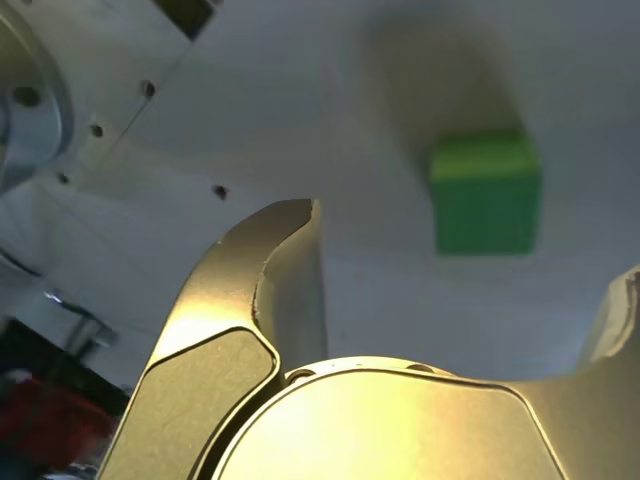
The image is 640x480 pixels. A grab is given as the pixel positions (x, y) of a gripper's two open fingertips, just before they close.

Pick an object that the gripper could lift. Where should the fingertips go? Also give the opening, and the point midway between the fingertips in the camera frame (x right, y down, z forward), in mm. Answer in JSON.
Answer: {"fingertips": [[412, 186], [555, 177]], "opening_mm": 62, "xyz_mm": [76, -27, 181]}

